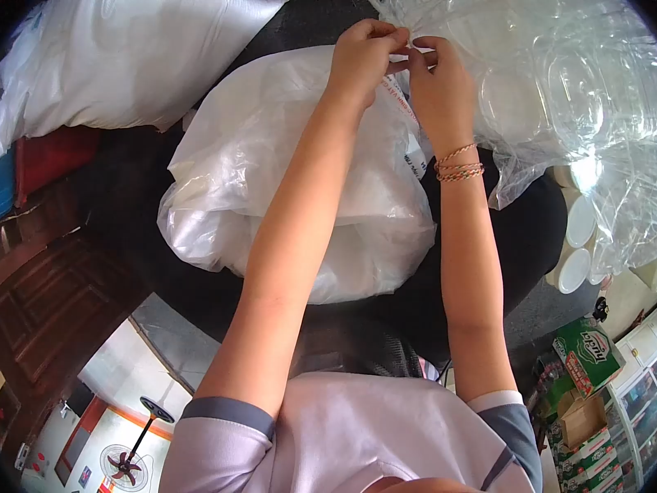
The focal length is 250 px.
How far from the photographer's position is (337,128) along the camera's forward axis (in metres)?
0.21

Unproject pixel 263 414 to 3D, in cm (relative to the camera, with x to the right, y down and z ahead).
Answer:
(-5.2, 13.3, 16.3)

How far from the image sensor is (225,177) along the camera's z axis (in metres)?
0.23

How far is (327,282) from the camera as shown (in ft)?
1.27

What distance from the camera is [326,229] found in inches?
10.25

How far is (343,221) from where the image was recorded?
0.28 metres

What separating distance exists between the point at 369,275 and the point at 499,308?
0.677ft

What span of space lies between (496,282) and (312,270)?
0.21 m

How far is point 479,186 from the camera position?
8.44 inches

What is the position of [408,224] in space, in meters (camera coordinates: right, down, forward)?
(0.091, -0.026, 0.278)

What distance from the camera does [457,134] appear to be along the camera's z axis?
0.20 meters

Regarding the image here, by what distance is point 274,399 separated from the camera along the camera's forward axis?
18.7 cm

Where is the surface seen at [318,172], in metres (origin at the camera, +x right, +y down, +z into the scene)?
(-0.009, -0.065, 0.218)

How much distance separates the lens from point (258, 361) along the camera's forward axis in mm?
191

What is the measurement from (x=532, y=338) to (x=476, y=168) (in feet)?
3.85

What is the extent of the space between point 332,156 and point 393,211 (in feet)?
0.30
